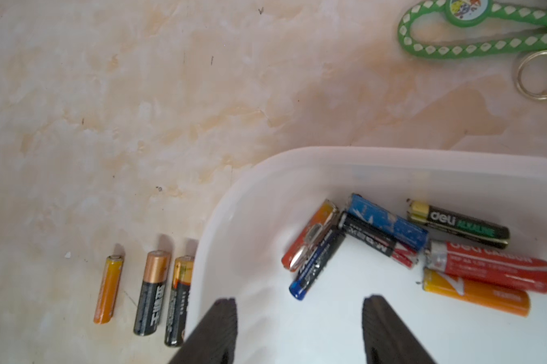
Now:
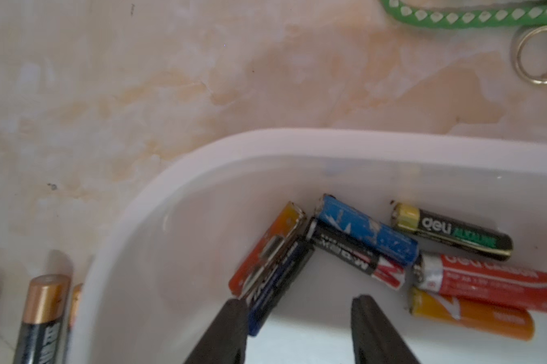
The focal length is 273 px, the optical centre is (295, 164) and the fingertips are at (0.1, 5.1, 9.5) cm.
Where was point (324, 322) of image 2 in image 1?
[352, 293]
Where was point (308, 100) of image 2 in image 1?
[340, 121]
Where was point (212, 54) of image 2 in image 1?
[268, 89]
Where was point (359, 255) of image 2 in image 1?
[379, 240]
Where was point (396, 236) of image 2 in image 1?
[409, 226]
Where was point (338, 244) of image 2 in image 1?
[363, 231]
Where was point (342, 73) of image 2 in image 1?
[368, 99]
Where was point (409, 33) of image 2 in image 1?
[423, 64]
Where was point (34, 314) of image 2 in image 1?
[150, 276]
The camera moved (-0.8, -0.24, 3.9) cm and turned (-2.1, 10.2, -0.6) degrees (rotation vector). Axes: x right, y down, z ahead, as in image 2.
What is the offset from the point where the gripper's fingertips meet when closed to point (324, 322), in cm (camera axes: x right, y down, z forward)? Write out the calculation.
Same point in image 1: (352, 293)
Lens distortion: small
With the camera's turn undone = (352, 293) rotated by (2.1, -10.2, 0.6) degrees = (301, 279)
Shift in y = 279 - 322 = -43 px
Pixels from centre = 279 - 164 = 115 px
Depth = (focal length · move down - pixels from centre · move ahead) / shift = (273 · (-0.24) - 115 · 3.9) / (-43) = (-65.52 - 448.5) / (-43) = -514.02 / (-43) = 12.0 cm
Right of the camera ≈ 1.3 cm
Down from the camera ≈ 6.5 cm
From the fingertips = (right, down, depth) - fingertips = (1.3, 6.5, 12.0) - (0.1, 5.1, 9.5) = (1.2, 1.4, 2.5) cm
Would closing now pinch that exact spot? no
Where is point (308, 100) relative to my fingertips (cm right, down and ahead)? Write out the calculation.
Same point in image 1: (340, 121)
Lens distortion: small
With the camera's turn undone = (340, 121) rotated by (2.1, -10.2, 0.6) degrees = (292, 112)
Shift in x = 292 - 308 = -16 px
Pixels from centre = 292 - 295 = -3 px
Depth = (focal length · move right - pixels from centre · move ahead) / shift = (273 · (-0.8) - (-3) · 3.9) / (-16) = (-218.4 - (-11.7)) / (-16) = -206.7 / (-16) = 12.9 cm
Right of the camera ≈ 0.6 cm
Down from the camera ≈ -2.8 cm
From the fingertips = (right, down, depth) - fingertips = (0.6, -2.8, 12.9) - (0.1, 5.1, 9.5) = (0.5, -7.9, 3.4) cm
Would closing now pinch that exact spot? no
